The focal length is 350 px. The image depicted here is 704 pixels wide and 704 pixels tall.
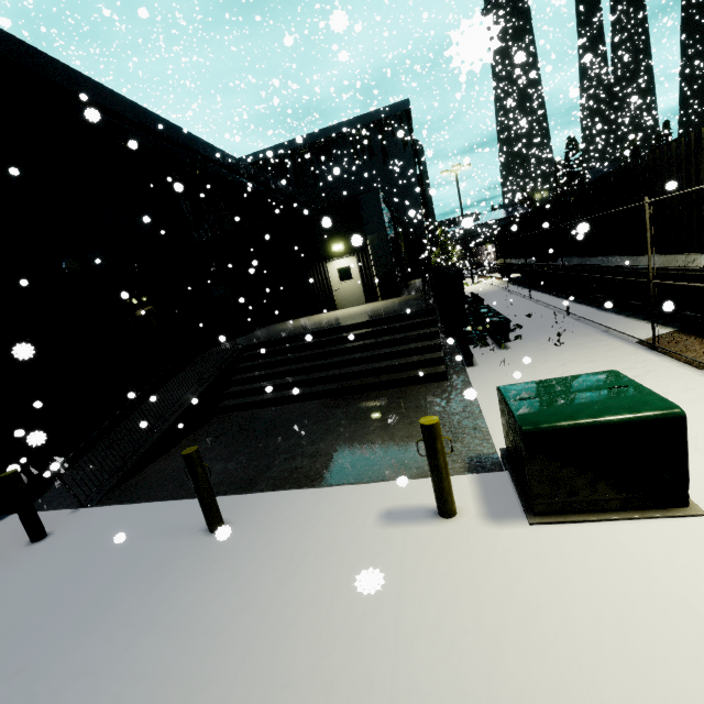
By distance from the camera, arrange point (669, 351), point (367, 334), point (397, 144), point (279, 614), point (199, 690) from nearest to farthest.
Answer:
point (199, 690) < point (279, 614) < point (669, 351) < point (367, 334) < point (397, 144)

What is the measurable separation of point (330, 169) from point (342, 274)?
19.0 metres

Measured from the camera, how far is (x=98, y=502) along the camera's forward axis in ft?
21.1

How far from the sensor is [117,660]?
10.3 feet

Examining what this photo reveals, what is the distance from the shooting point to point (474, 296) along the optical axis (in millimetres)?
20531

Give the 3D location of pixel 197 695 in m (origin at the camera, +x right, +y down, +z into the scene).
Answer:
(-1.18, 2.63, 2.69)

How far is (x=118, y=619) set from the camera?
11.8 ft

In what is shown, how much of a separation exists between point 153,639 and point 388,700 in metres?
2.29

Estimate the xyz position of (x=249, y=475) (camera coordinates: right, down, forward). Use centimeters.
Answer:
(-179, 215, 611)

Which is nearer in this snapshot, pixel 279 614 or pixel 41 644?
pixel 279 614

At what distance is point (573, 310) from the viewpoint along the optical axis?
41.5ft

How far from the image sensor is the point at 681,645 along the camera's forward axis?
2314 millimetres

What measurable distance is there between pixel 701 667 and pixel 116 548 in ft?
19.8

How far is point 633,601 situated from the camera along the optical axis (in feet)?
8.69

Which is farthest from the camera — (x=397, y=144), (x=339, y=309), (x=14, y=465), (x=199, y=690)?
(x=397, y=144)

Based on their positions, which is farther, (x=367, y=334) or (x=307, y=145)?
(x=307, y=145)

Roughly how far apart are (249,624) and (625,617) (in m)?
3.04

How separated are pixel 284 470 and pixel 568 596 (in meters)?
4.32

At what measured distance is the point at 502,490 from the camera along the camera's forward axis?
164 inches

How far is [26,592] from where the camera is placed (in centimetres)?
436

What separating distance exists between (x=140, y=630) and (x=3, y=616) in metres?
2.07

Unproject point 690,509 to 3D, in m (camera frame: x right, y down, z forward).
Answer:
(3.14, 1.47, 3.27)
